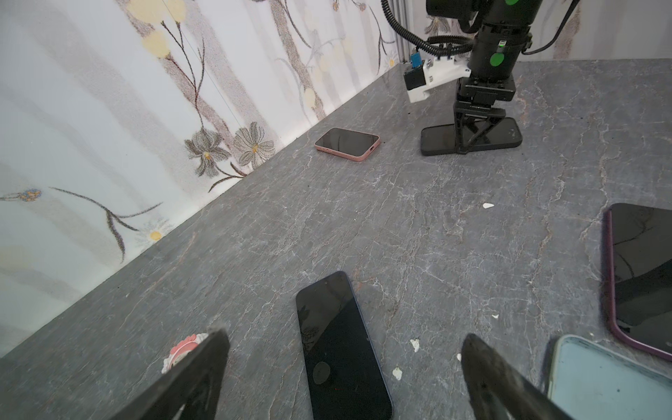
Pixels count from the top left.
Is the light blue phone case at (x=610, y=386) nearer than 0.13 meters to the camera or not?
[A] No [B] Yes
A
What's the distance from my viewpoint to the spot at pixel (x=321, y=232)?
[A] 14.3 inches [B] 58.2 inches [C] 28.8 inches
A
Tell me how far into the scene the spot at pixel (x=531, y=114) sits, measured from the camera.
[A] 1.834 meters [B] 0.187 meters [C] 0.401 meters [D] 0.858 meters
C
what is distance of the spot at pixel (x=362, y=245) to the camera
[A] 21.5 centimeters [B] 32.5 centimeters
B
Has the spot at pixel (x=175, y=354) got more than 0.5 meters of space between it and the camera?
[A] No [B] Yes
A
